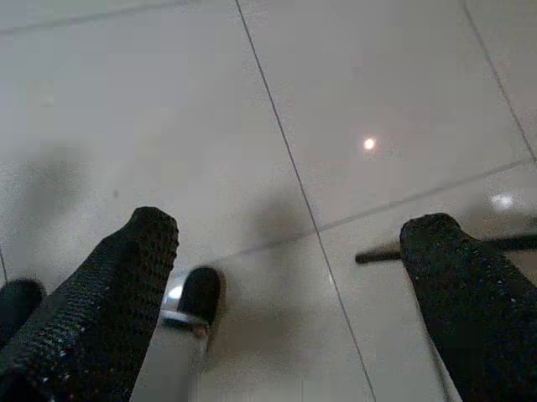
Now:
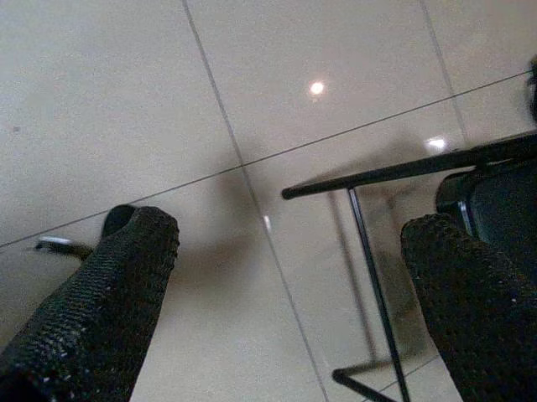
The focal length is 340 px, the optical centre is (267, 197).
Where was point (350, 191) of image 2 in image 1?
hidden
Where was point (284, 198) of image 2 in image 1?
[358, 263]
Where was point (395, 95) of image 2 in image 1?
[471, 160]
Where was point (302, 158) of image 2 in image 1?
[376, 223]
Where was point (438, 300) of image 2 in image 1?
on the gripper
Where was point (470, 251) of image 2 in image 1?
on the gripper
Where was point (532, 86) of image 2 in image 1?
out of view
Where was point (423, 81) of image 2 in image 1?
[500, 146]
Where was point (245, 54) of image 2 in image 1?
[321, 123]
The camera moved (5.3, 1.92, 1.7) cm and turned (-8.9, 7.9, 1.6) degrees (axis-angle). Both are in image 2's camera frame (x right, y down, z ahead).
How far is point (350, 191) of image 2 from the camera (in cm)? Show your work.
Match in image 1: hidden, so can't triangulate
Estimated depth ≈ 56.8 cm
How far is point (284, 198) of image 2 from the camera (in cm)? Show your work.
Match in image 1: (358, 263)
Lens distortion: small
With the camera's turn undone = (358, 263) rotated by (8.9, -7.9, -1.6) degrees = (309, 206)
Parallax in x = 309 - 284 = 25 px
Pixels from centre = 309 - 267 = 42 px
Depth = (focal length · move right - pixels from centre · move ahead) / parallax = (340 · 5.3 - 42 · 1.7) / 25 = (1802 - 71.4) / 25 = 1730.6 / 25 = 69.2 cm
